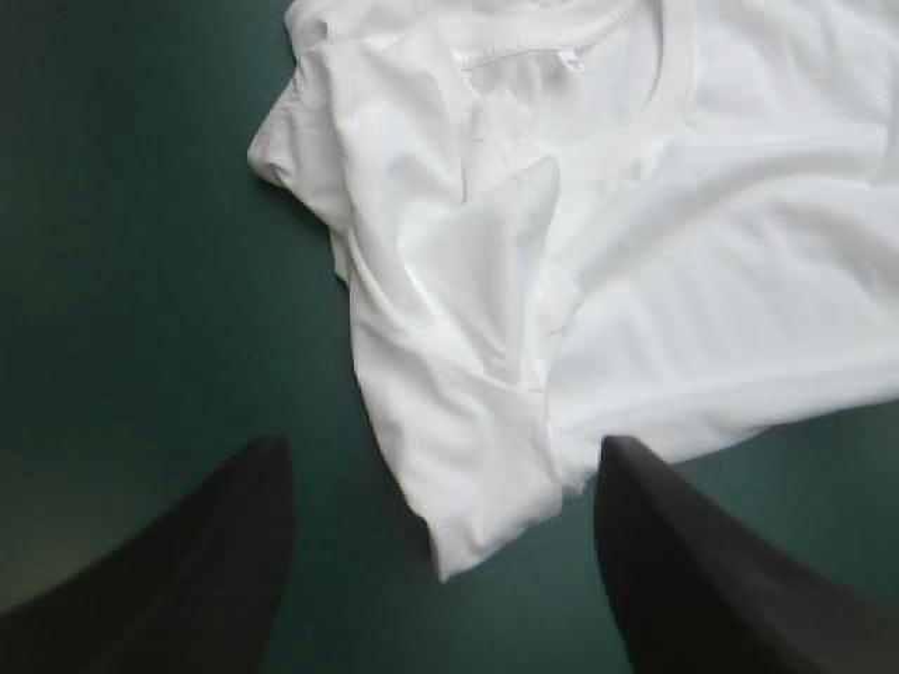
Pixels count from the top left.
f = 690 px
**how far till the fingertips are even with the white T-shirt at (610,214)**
The approach depth from the fingertips to the white T-shirt is about 27.7cm.

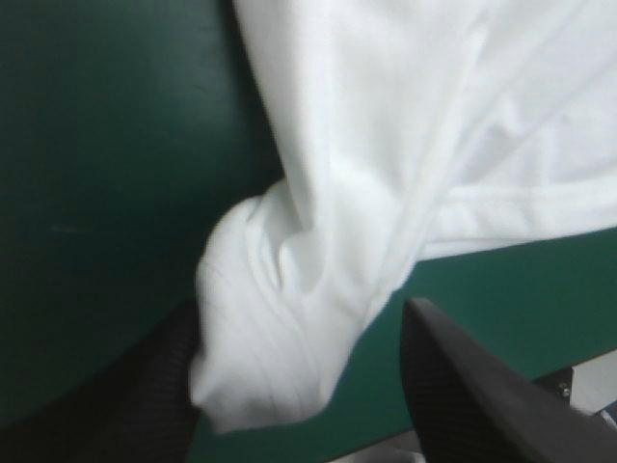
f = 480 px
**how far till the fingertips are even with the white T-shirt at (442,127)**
The approach depth from the fingertips to the white T-shirt is about 3.6cm.

